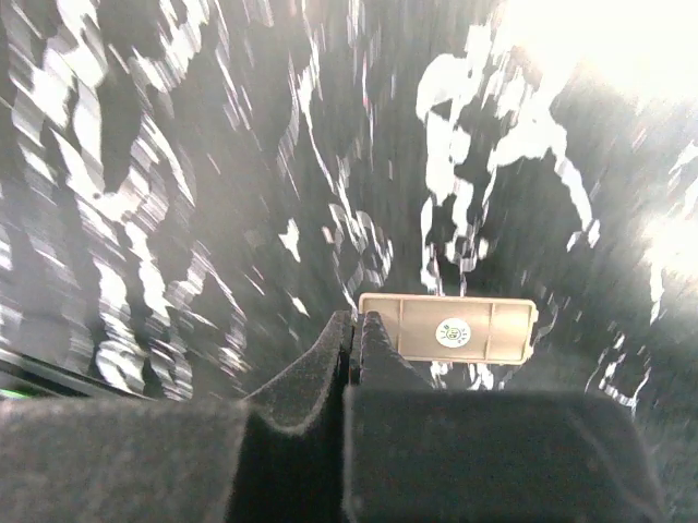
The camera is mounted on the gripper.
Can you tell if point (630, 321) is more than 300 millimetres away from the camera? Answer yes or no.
no
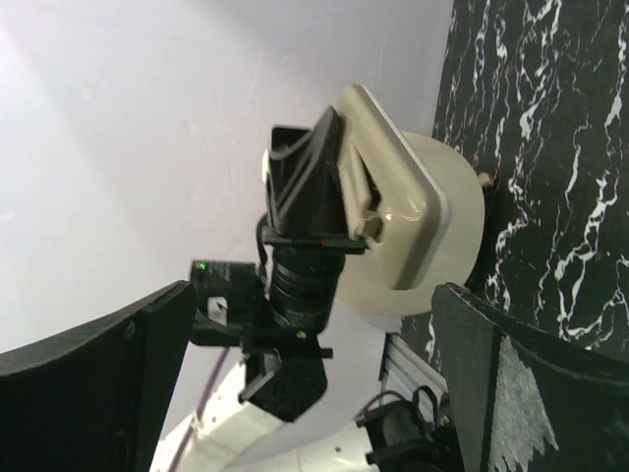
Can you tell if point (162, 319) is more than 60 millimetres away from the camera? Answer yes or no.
yes
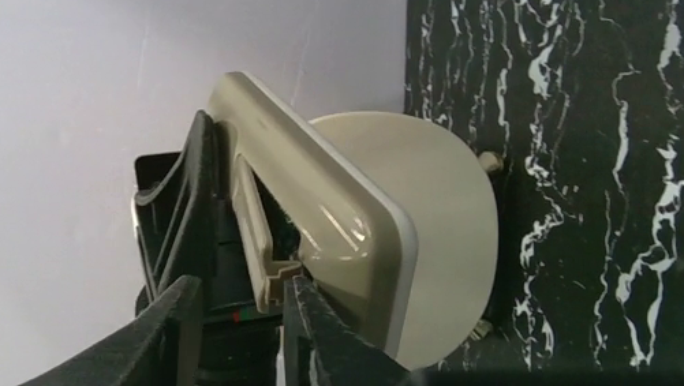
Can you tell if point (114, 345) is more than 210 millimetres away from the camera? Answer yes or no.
no
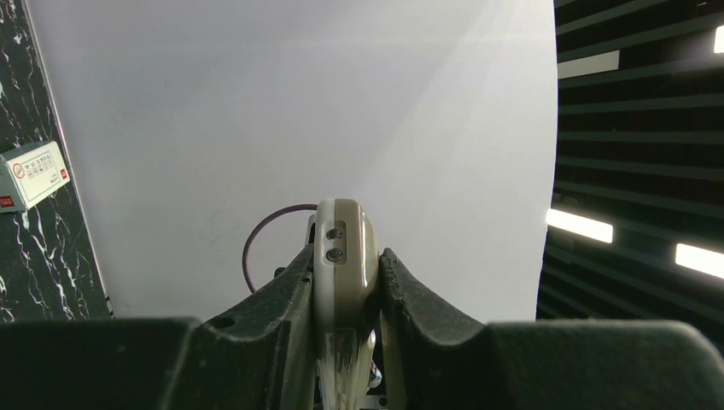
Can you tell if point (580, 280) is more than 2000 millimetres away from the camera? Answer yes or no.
yes
